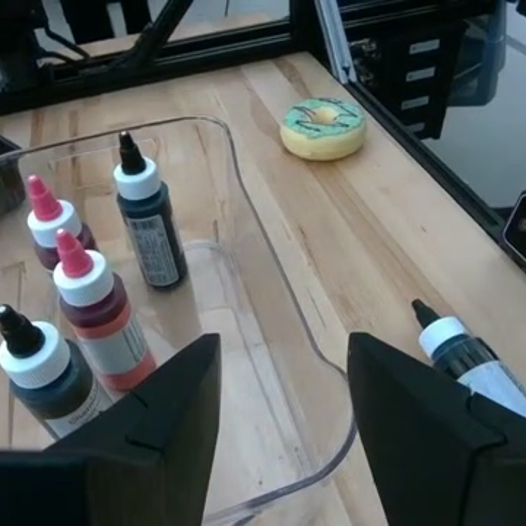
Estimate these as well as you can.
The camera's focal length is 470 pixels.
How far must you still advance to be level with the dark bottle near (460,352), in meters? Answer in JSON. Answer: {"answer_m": 0.136}
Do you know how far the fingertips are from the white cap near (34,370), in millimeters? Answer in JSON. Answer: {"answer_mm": 143}
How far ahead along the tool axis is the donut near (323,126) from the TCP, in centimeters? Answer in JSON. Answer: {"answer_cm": 36.6}
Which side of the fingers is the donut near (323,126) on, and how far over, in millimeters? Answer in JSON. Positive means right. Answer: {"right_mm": 62}
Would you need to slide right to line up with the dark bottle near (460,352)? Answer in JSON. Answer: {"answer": true}
